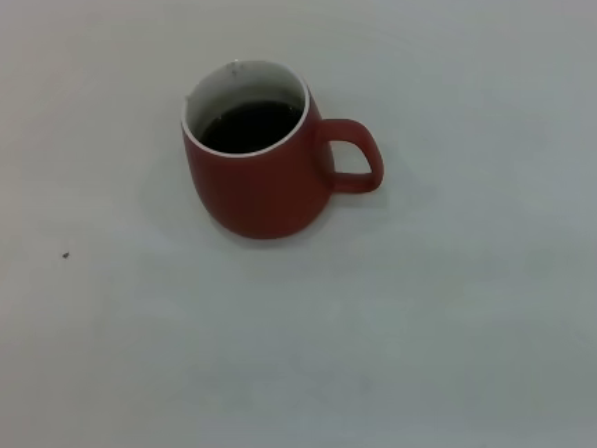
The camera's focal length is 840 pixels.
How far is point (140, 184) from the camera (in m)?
0.596
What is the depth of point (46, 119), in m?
0.629
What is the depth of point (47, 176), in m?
0.603
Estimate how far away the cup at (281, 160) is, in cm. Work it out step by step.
Real span ≈ 11.5 cm
Edge pixels: (229, 64), (314, 219)
Apparent span = √((314 − 229)² + (219 − 64)²) = 177 px
Distance from the camera = focal length × real span ÷ apparent span = 840 × 11.5 ÷ 177 = 54.6 cm
